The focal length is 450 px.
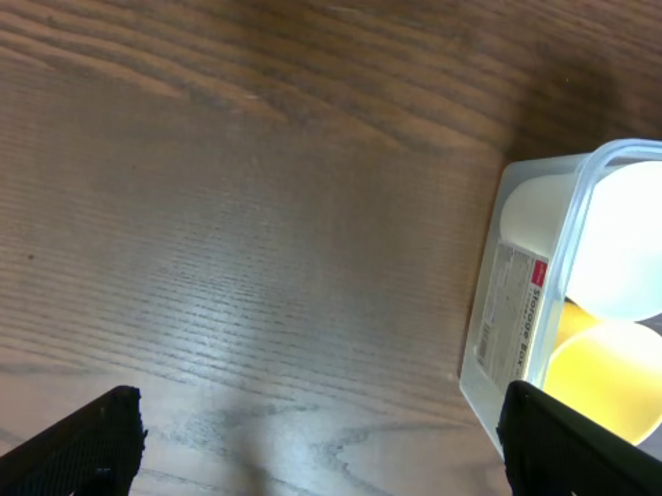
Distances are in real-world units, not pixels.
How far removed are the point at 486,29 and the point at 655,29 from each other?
11.0 cm

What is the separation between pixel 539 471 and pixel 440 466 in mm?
280

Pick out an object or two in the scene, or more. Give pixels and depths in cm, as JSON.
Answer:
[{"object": "container", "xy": [509, 310], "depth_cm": 25.1}]

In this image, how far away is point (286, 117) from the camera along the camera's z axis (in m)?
0.268

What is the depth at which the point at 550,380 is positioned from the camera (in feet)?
0.881

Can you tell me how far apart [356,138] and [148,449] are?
251 mm

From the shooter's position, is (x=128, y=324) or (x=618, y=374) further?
(x=128, y=324)

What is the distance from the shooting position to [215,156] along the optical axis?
0.267 meters

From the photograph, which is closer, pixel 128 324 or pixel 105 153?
pixel 105 153

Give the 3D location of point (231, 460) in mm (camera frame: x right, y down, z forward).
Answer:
(-70, 149, 310)

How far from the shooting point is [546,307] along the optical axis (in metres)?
0.212

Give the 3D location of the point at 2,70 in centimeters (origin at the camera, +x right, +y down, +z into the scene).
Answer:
(-18.6, -10.0, 24.3)

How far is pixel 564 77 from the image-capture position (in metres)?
0.284

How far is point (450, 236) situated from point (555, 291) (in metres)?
0.094

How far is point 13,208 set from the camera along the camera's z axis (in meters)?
0.258

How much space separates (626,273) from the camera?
22.4 centimetres

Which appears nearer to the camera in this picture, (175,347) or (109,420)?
(109,420)

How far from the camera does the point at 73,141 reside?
255mm
